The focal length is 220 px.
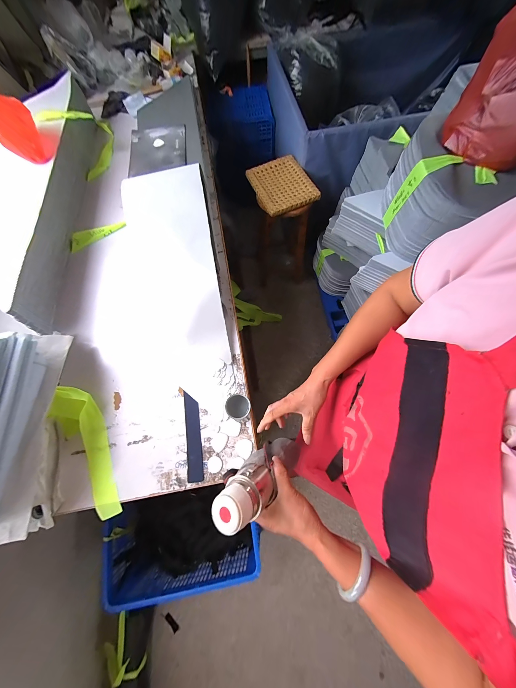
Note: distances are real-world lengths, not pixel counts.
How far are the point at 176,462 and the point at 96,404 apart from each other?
0.896ft

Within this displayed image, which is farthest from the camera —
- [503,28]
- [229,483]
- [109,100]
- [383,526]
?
[109,100]

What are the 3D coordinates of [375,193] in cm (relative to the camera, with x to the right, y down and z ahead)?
(44.2, -56.9, 82.4)

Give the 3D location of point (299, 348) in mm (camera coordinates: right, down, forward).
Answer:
(281, 31, 1467)

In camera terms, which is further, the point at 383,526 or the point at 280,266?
the point at 280,266

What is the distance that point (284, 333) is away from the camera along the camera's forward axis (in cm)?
146.5

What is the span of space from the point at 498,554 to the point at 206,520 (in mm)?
1111

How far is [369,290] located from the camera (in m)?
0.954

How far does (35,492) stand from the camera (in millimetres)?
476

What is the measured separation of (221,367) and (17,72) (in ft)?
5.297

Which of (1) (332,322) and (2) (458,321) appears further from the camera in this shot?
(1) (332,322)

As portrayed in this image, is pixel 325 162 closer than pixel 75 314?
No

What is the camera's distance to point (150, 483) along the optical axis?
545 mm

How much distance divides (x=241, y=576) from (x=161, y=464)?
66.1 centimetres

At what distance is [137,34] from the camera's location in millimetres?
1120

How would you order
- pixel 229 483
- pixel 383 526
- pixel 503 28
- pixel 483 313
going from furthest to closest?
pixel 503 28 > pixel 229 483 > pixel 383 526 > pixel 483 313

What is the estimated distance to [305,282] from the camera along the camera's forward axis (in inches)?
64.20

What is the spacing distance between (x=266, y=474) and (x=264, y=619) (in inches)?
46.75

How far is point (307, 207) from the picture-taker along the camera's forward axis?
1.044 metres

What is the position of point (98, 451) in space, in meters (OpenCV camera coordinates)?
(-0.412, 0.278, 0.566)

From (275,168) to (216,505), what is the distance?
4.400ft

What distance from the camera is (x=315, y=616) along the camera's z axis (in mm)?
984

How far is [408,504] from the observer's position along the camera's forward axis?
230mm
